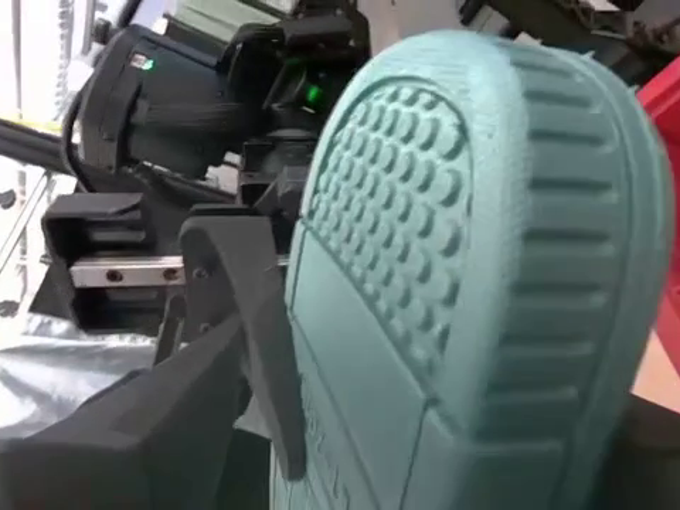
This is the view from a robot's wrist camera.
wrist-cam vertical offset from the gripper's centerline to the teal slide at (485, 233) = 39 mm up
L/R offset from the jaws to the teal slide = 10 mm to the right
